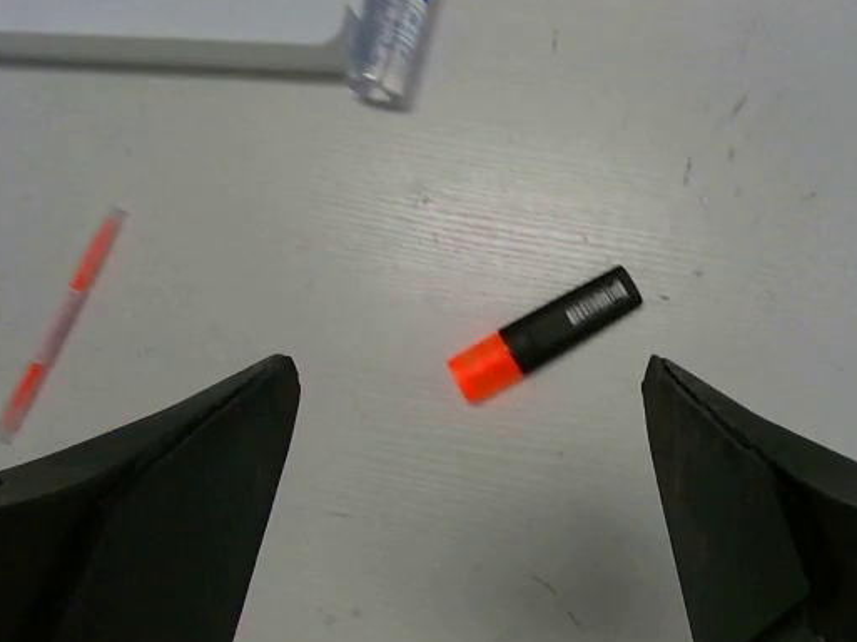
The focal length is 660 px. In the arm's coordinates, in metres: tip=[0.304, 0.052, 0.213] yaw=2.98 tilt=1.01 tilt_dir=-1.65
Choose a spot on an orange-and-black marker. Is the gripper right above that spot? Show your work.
Orange-and-black marker: at (498, 361)
Going straight down, the gripper lands at: (533, 377)
Gap right in the image ~ -0.016 m
Gap up in the image ~ 0.007 m
Image right, in the arm's axes = (cos(yaw), sin(yaw)) = (cos(2.98), sin(2.98)) = (-0.987, 0.161)
Image up, in the arm's axes = (-sin(yaw), cos(yaw)) = (-0.161, -0.987)
Move = gap right * image right + gap up * image up = -0.016 * (-0.987, 0.161) + 0.007 * (-0.161, -0.987) = (0.015, -0.009) m
Target = tip + move = (0.304, 0.052) + (0.015, -0.009) = (0.319, 0.043) m
Length of the move = sqrt(0.015**2 + (-0.009)**2) = 0.017 m
Lined up (within 0.02 m)? 0.017 < 0.02, so yes
